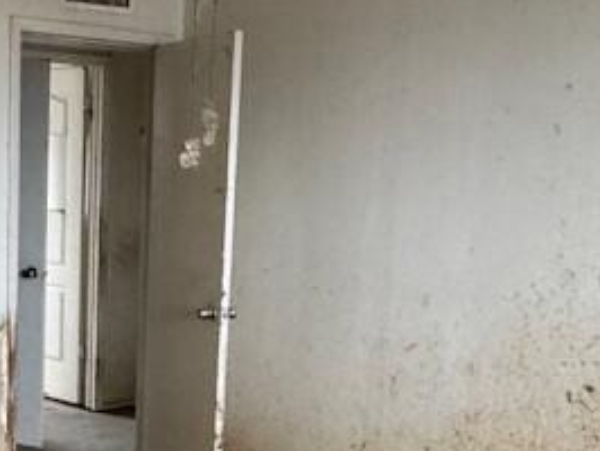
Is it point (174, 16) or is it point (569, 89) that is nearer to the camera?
point (569, 89)

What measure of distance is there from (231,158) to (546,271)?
1176mm

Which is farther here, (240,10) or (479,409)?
(240,10)

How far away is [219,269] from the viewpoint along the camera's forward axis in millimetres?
3616

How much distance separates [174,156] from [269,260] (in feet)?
1.97

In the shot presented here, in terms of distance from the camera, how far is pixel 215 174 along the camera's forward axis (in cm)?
366

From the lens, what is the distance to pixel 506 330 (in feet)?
10.4

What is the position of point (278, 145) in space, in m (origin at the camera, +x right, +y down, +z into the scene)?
(-0.09, -0.31, 3.84)

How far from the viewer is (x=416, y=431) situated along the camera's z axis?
11.2ft

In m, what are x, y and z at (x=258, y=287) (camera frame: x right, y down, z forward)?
(-0.17, 0.25, 3.92)

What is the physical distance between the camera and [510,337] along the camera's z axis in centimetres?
317

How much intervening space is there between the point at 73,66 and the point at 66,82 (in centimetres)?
35

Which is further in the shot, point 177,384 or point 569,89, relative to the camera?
point 177,384

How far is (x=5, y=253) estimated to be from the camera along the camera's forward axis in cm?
374

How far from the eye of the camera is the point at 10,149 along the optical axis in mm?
3733

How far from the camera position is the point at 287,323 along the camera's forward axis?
3.81m

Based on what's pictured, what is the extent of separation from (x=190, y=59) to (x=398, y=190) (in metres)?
1.06

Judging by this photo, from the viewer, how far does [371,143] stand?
354cm

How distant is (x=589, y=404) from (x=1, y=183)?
2.29 meters

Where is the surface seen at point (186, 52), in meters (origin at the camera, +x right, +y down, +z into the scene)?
(-0.47, -0.70, 3.94)

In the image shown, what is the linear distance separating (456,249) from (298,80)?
3.13 ft
